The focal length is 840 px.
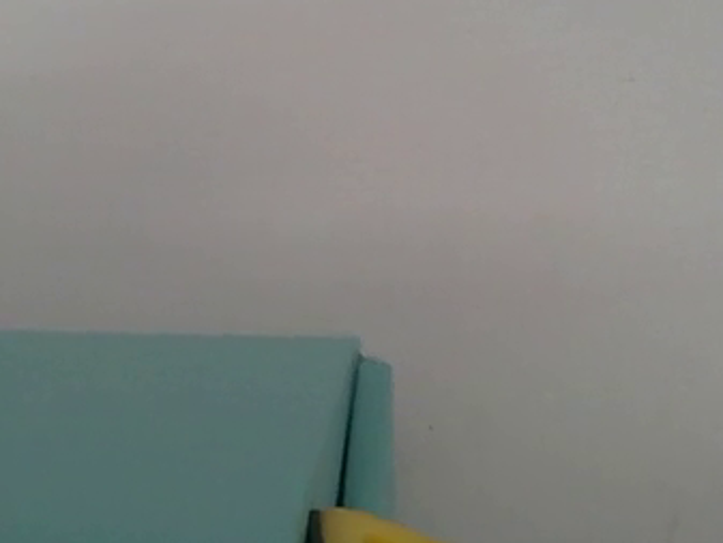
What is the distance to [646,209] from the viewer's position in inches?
8.13

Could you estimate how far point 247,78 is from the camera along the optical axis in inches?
9.12

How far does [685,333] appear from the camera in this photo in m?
0.192

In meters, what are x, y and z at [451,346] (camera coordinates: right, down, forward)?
(0.020, 0.017, 0.193)

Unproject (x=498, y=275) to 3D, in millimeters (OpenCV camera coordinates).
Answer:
(32, 1, 201)

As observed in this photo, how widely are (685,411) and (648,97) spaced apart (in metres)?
0.083

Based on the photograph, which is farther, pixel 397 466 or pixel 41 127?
pixel 41 127

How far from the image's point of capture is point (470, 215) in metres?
0.208

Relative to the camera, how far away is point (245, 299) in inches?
7.91

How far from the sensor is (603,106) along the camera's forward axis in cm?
22.1

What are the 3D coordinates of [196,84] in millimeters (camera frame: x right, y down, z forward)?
(-47, -53, 232)

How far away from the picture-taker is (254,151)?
220 mm

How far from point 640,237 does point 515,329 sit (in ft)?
0.126

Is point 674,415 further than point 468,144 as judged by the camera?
No

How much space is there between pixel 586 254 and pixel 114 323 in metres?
0.114

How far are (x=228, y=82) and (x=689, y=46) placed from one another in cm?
12.5

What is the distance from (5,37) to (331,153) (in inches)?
4.36

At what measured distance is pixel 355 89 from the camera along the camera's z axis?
228 mm

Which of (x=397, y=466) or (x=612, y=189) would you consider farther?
(x=612, y=189)

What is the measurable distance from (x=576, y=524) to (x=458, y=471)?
0.083 ft

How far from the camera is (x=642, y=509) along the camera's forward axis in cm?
17.5
